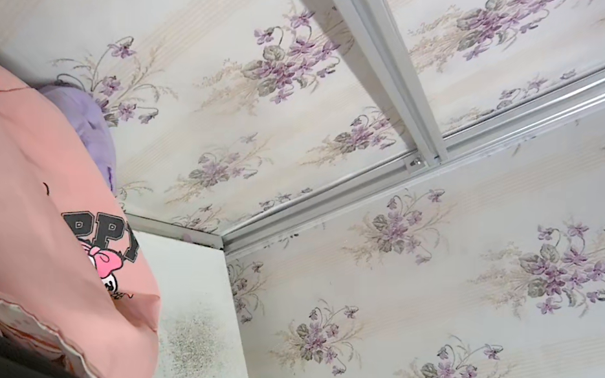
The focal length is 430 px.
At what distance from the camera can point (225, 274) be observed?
0.749 meters

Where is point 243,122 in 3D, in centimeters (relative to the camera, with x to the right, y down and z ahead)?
(-7.6, -7.4, 54.1)

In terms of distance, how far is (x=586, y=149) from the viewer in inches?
26.44

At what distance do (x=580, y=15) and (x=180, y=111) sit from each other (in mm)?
454

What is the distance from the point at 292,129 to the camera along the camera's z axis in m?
0.591

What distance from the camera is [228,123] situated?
53.1cm

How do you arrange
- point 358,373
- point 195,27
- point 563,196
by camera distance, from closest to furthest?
point 195,27 → point 563,196 → point 358,373

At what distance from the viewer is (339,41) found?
18.66 inches

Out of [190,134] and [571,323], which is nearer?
[190,134]

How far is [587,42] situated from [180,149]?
0.508m

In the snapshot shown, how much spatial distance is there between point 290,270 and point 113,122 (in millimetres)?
441

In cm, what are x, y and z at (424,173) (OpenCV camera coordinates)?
(18.9, -1.8, 74.1)

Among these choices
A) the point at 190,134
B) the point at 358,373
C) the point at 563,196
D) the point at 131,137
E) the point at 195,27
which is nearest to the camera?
the point at 195,27

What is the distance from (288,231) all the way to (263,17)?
17.98 inches

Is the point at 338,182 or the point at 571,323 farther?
the point at 338,182

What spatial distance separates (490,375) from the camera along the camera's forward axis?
25.81 inches

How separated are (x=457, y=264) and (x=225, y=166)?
1.257 feet

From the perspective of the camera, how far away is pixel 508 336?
0.658 m

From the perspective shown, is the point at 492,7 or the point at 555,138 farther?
the point at 555,138

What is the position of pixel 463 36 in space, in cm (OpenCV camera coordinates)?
(17.0, -15.1, 52.6)

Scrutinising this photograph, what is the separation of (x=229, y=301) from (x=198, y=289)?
86 mm

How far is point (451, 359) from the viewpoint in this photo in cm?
67.6

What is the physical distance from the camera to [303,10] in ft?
1.384
